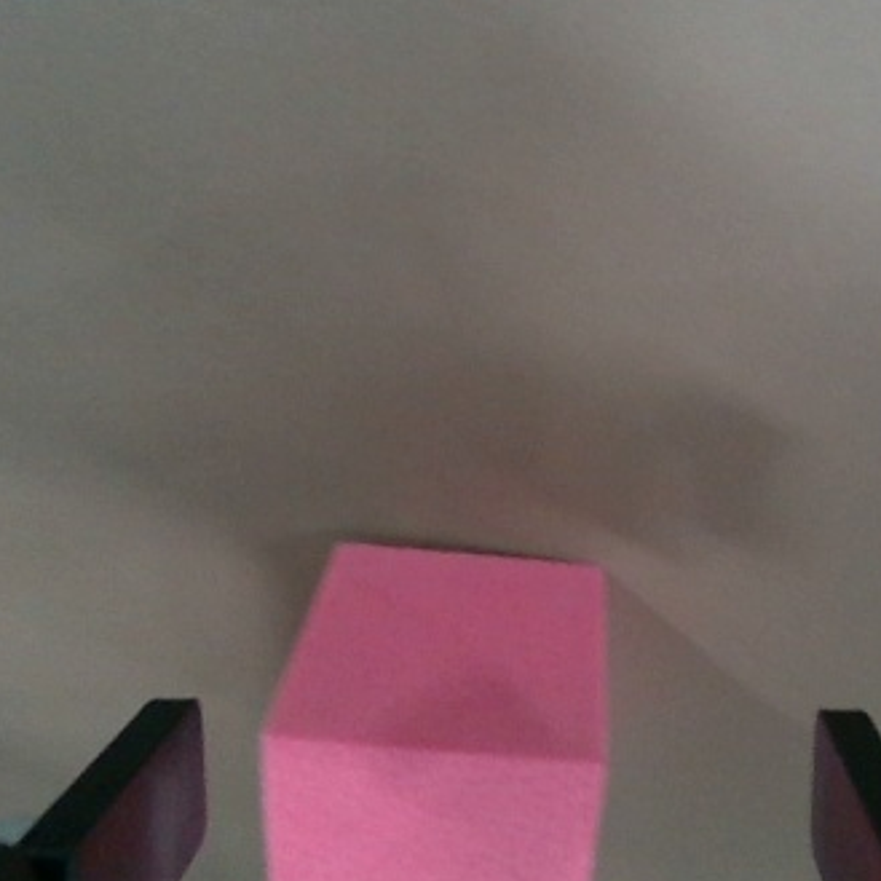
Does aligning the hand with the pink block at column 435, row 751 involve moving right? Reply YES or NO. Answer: NO
